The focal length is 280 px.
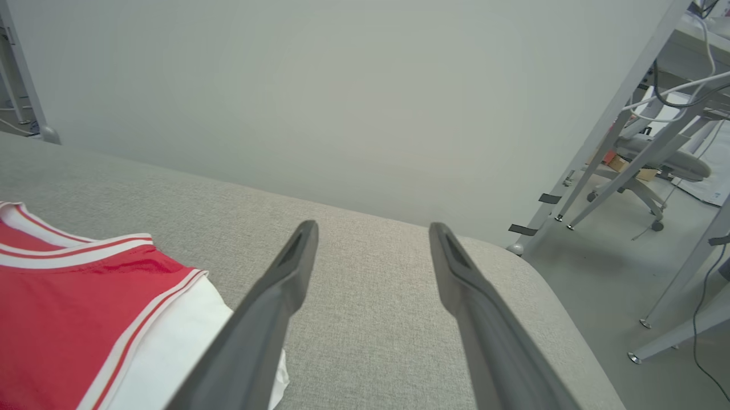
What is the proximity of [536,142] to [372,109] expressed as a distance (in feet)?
1.069

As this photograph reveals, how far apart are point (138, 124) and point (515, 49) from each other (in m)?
0.779

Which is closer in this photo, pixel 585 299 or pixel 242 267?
pixel 242 267

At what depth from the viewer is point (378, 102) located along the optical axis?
534mm

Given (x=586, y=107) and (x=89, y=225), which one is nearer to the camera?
(x=89, y=225)

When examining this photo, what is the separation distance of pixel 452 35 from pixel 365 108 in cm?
19.2

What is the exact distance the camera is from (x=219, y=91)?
21.90 inches

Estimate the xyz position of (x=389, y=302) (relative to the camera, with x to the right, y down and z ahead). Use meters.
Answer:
(0.026, 0.101, 0.285)

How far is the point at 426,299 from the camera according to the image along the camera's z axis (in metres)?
0.301

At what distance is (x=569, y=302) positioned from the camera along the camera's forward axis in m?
1.031

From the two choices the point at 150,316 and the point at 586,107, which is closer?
the point at 150,316

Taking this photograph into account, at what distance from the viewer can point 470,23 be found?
44.9cm

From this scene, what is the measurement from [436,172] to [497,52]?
0.242 m

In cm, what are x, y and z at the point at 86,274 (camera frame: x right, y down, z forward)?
(-22.6, 5.8, 22.0)

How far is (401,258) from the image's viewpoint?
352 mm

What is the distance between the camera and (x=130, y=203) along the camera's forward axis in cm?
31.8

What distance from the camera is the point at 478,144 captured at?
0.556 meters
